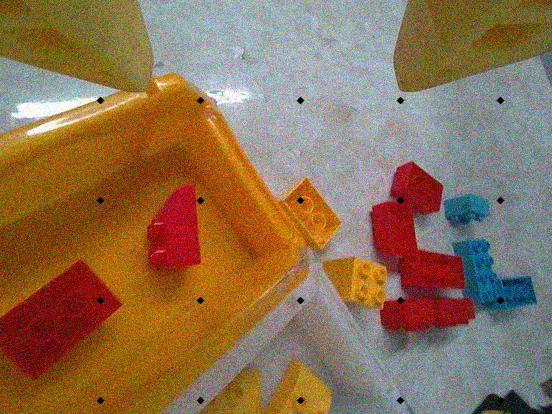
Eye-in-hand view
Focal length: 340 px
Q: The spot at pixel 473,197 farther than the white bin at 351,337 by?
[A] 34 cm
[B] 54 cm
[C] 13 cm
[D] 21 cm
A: C
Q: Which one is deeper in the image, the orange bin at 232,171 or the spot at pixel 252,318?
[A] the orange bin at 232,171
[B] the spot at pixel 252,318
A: A
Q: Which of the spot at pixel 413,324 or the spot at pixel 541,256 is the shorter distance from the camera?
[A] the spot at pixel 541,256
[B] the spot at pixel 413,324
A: B
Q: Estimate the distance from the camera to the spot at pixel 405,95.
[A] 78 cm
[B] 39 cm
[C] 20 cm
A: B
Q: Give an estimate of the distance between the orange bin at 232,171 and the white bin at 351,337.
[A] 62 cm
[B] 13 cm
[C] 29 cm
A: B
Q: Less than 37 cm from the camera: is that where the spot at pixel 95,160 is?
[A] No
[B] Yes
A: B
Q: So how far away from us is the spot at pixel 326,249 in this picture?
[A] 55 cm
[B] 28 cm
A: B
